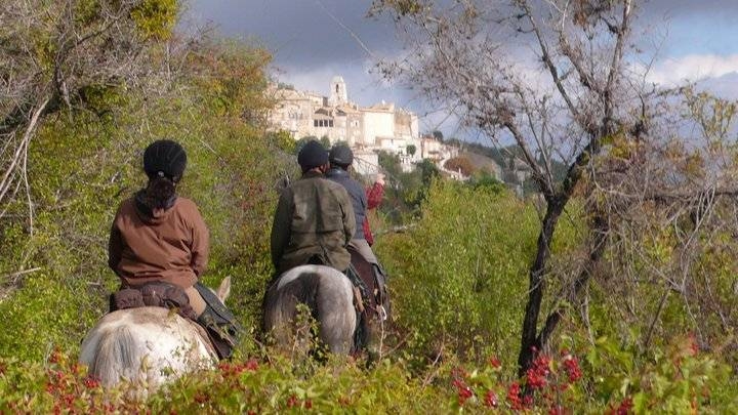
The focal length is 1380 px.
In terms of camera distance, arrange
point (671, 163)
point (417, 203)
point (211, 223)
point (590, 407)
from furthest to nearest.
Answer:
point (417, 203) > point (211, 223) > point (671, 163) > point (590, 407)

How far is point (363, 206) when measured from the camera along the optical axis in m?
13.2

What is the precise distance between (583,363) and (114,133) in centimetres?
1153

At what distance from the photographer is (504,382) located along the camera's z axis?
7.87 metres

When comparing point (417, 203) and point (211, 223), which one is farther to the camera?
point (417, 203)

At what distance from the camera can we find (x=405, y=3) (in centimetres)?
1574

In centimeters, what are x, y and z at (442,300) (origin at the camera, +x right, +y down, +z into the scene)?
(181, 230, 3406)

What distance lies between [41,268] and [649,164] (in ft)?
21.7

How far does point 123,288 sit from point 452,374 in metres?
3.35

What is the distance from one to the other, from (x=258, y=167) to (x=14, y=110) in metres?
14.0

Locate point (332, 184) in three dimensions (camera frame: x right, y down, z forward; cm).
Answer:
(-30, -19, 1147)

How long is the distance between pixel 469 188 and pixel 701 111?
30.8 metres

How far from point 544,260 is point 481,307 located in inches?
688

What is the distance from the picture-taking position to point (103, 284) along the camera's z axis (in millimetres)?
16609

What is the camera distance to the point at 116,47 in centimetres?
1606

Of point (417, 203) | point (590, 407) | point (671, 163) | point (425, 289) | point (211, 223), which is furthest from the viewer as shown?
point (417, 203)

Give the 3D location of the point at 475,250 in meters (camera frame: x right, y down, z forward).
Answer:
(2.74, 1.11, 35.66)

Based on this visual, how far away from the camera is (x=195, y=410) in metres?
5.77

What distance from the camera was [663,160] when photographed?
14227 millimetres

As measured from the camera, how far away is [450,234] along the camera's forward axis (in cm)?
3688

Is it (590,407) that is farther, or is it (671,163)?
(671,163)

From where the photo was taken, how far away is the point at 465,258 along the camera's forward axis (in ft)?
116

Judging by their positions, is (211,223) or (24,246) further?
(211,223)
